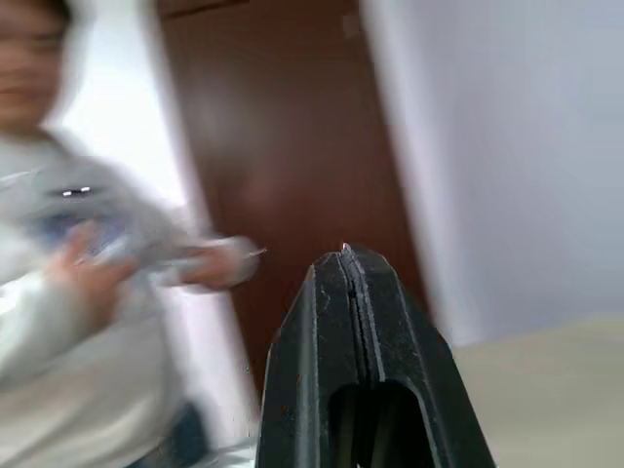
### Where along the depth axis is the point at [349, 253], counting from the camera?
From the viewpoint of this photo, the point at [349, 253] is 8.9 centimetres away.

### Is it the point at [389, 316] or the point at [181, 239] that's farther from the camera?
Between the point at [389, 316] and the point at [181, 239], the object deeper in the scene is the point at [181, 239].

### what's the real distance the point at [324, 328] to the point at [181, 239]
Measured point to point, the point at [324, 328] and the point at [181, 239] are 71.9 centimetres apart.

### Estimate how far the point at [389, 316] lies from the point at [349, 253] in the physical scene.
distance from the point at [349, 253] to the point at [389, 316] is roughly 2.3 centimetres

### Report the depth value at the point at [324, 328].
The point at [324, 328] has a depth from the camera of 6.8 centimetres.

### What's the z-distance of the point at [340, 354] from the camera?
The z-distance from the camera to the point at [340, 354] is 6.4 centimetres.

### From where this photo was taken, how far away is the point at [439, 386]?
The distance from the camera to the point at [439, 386] is 6.1 centimetres.

